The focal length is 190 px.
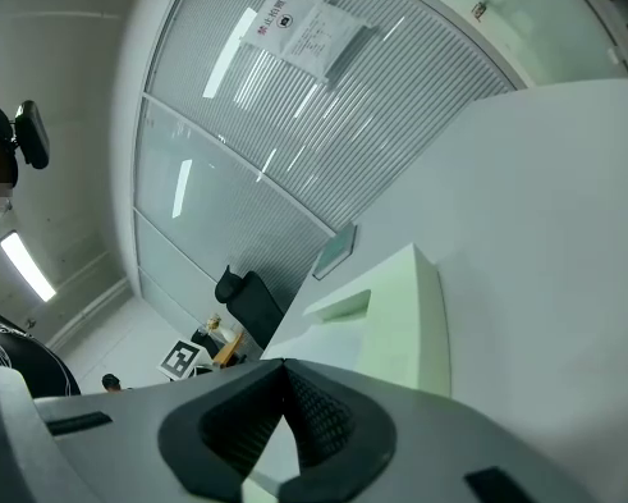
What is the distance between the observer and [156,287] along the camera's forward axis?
2158 mm

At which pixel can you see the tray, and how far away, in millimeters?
(393, 329), 154 millimeters

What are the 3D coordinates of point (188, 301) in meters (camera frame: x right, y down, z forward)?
(-1.510, 0.594, 1.992)

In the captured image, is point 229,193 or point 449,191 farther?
point 229,193

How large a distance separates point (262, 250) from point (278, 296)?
1.312ft

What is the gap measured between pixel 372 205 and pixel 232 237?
938mm

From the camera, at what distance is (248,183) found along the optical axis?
1018 mm

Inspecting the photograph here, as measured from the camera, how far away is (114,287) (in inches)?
88.80

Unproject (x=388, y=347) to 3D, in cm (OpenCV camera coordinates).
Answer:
(6.1, 7.6, 14.2)

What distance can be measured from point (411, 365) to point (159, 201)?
1888 mm

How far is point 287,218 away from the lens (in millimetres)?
1061

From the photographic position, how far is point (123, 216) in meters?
1.579

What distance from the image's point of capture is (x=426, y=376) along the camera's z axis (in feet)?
0.349

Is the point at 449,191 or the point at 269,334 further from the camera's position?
the point at 269,334

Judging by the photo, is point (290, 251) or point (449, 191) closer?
point (449, 191)

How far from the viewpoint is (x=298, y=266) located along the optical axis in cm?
121.3

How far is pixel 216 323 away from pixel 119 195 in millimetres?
1729

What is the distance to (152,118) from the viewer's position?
939mm
